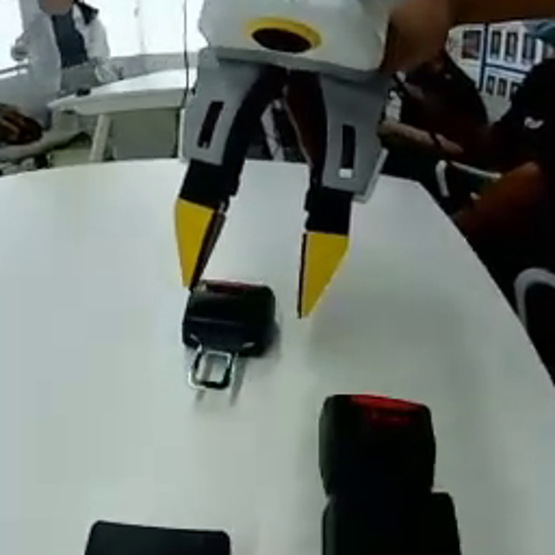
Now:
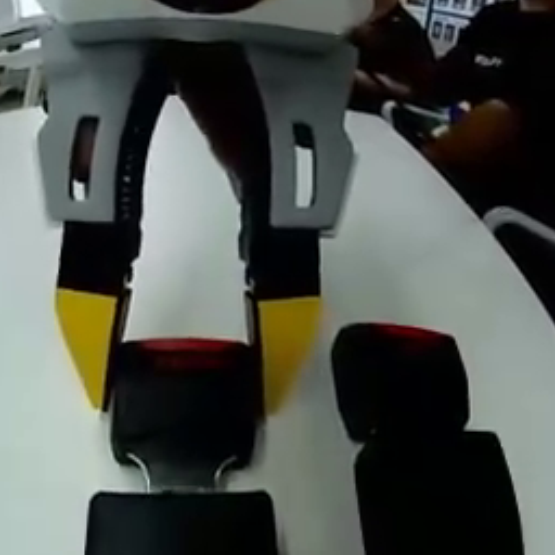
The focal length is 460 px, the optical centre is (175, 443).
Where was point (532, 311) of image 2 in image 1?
[538, 379]
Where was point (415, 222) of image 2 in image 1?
[434, 293]
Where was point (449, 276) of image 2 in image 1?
[458, 347]
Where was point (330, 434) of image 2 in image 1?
[314, 490]
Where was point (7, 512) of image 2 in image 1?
[36, 530]
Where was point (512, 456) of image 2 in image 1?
[489, 518]
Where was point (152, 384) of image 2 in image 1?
moved
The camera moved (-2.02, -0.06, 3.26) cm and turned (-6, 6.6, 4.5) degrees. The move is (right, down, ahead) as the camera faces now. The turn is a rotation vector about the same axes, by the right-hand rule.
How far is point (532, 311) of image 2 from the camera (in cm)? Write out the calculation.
In image 1: (538, 379)
Lens distortion: too large to triangulate
Depth ≈ 21.9 cm
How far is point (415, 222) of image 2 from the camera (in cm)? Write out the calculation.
In image 1: (434, 293)
Lens distortion: too large to triangulate
Depth ≈ 27.1 cm
